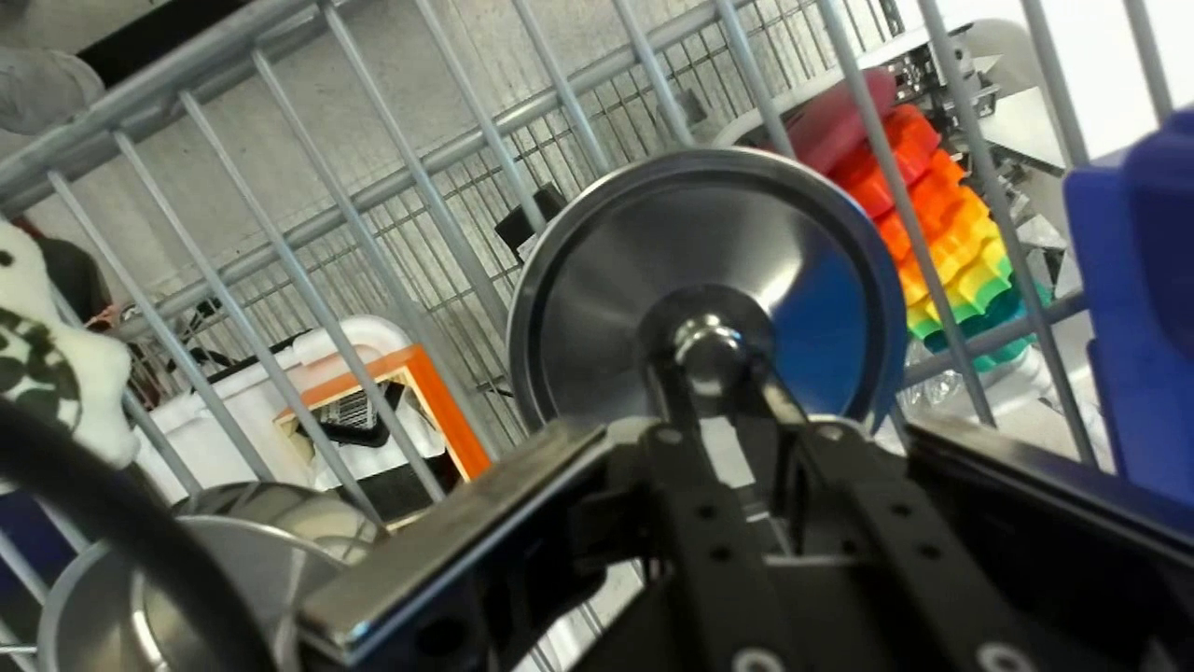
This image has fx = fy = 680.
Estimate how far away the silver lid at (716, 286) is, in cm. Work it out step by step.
Real size: about 10.0 cm
Opposite edges: (518, 289), (899, 284)
Size in the image = sqrt((899 - 518)^2 + (289 - 284)^2) = 381 px
Distance from the camera = focal length * real size / size in the image = 680 * 10.0 / 381 = 17.8 cm
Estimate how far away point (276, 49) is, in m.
0.170
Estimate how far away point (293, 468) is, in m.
0.609
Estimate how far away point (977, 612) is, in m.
0.077
